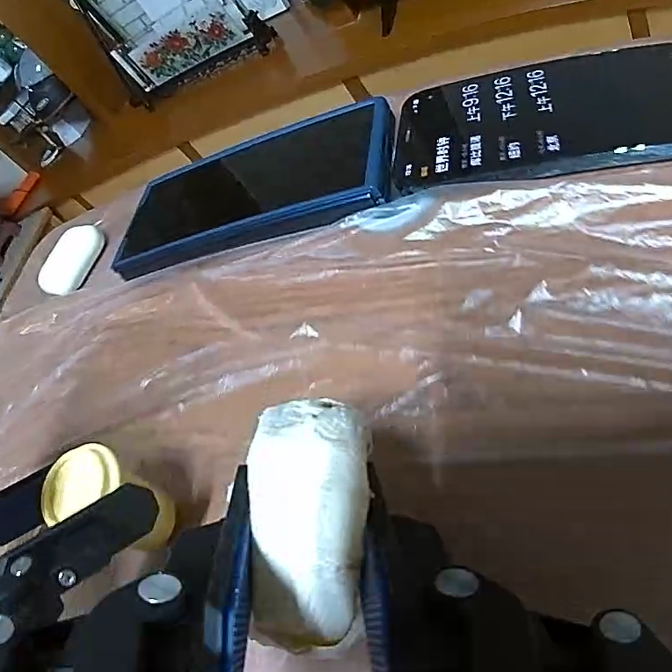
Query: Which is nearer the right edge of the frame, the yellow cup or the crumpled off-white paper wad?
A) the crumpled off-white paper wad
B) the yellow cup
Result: A
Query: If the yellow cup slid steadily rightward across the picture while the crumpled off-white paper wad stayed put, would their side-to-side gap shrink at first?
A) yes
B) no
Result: A
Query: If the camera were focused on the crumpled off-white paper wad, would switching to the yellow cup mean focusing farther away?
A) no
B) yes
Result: B
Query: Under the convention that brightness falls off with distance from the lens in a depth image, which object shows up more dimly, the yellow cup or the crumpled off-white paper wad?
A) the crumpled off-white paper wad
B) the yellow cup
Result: B
